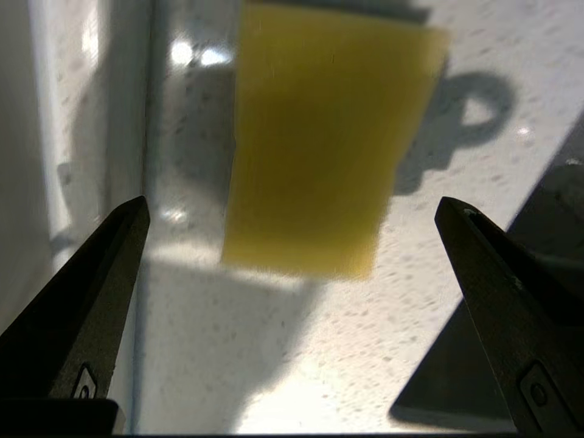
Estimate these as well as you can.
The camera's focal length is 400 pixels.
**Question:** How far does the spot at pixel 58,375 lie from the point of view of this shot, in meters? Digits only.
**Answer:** 0.063

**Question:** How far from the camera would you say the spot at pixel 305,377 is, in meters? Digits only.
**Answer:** 0.210

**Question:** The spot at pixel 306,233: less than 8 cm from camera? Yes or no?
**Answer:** No

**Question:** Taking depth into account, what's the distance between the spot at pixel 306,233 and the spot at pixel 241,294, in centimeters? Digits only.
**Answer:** 5.0

